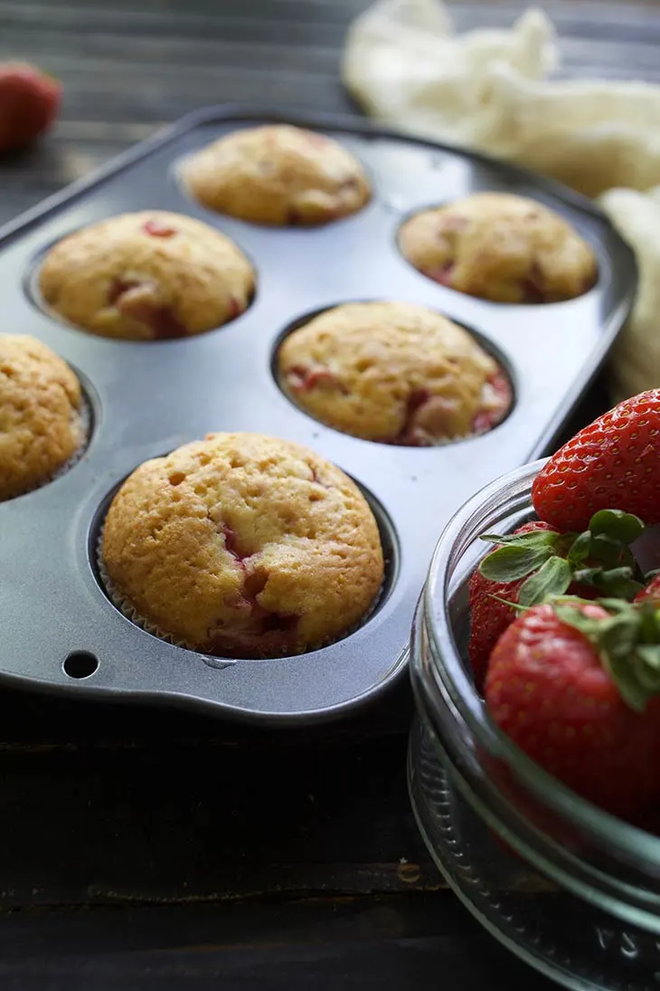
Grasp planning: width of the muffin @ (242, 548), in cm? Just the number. 7
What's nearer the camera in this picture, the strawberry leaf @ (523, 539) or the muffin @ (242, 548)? strawberry leaf
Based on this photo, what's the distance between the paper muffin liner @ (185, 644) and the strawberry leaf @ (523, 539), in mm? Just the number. 93
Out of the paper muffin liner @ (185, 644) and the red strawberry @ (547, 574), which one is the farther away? paper muffin liner
